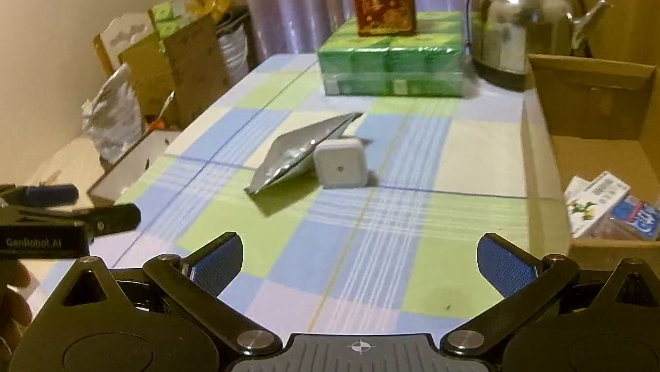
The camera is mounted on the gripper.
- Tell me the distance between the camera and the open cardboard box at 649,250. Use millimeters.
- around 166 mm
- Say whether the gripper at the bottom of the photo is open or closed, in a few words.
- It is open
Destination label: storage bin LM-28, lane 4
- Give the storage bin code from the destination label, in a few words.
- Bin LM-28
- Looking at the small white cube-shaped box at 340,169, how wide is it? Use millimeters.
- around 66 mm
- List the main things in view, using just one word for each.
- kettle, boxes, pouch, tablecloth, gripper
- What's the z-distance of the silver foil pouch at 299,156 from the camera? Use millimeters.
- around 447 mm
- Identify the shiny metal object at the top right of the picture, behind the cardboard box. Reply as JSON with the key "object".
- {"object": "kettle"}
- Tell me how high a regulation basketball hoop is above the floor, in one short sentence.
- A regulation basketball hoop is 10 feet, or about 3.05 metres, above the floor.
